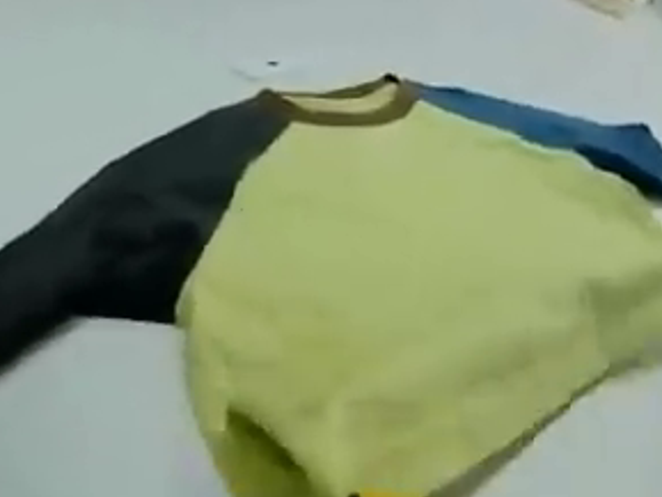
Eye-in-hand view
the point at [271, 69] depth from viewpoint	42.5 cm
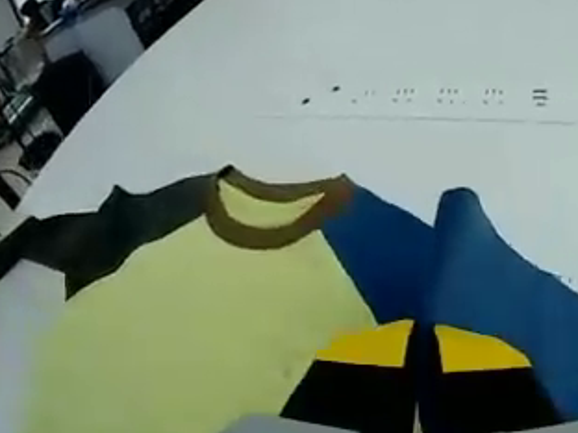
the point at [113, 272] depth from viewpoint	23.4 cm
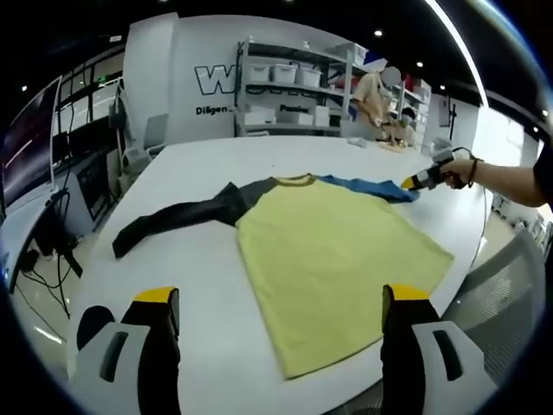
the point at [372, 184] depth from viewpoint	47.2 cm
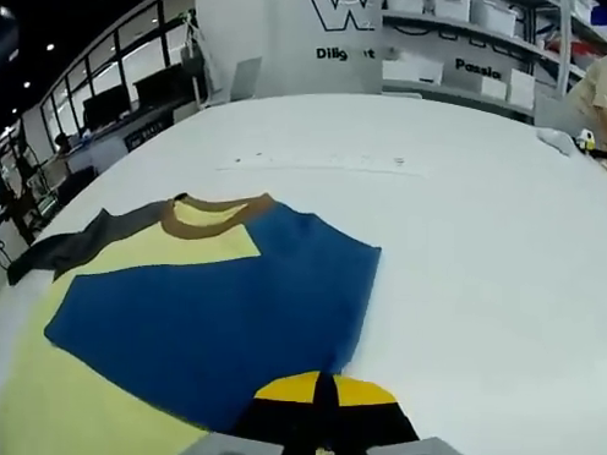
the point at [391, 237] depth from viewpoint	20.6 cm
